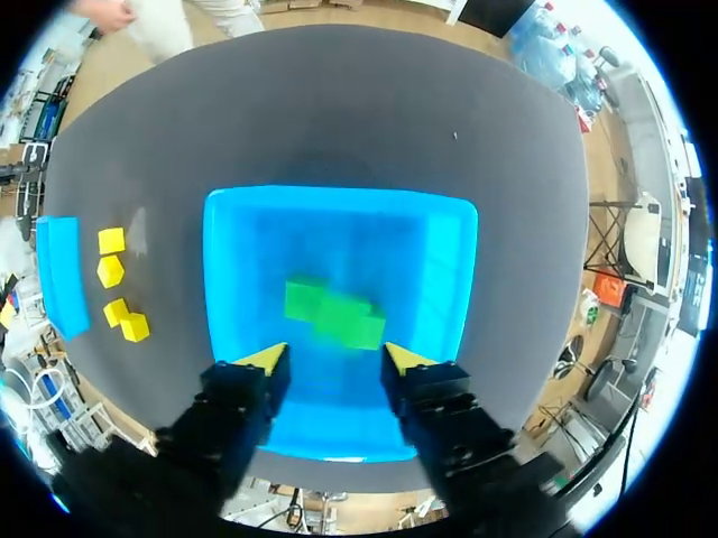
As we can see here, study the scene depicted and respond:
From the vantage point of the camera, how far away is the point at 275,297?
0.210m

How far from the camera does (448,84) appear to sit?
169mm

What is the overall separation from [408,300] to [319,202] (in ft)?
0.413

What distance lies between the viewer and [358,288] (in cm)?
20.6

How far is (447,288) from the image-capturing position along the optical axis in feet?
0.497

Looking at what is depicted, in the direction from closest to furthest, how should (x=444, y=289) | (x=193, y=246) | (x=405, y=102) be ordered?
(x=444, y=289) < (x=405, y=102) < (x=193, y=246)

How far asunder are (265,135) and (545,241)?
0.310m

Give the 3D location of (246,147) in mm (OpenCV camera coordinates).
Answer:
(-92, -107, 190)

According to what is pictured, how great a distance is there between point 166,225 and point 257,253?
0.124 metres

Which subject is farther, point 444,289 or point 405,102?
point 405,102

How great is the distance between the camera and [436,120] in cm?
17.8

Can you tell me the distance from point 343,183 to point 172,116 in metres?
0.231

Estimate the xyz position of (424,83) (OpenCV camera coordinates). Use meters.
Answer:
(0.076, -0.172, 0.171)

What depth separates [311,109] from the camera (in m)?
0.182

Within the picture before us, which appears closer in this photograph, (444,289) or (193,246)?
(444,289)

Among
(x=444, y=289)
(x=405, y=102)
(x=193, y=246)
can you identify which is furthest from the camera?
(x=193, y=246)

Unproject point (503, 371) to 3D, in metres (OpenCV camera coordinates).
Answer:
(0.193, 0.134, 0.219)

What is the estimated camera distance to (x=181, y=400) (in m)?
0.249

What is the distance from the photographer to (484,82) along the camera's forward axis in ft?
0.539

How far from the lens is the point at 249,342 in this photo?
0.665 ft

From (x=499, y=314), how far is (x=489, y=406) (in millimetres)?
144

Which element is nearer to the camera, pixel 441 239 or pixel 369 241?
pixel 441 239

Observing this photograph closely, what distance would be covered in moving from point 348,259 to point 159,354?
0.294 metres
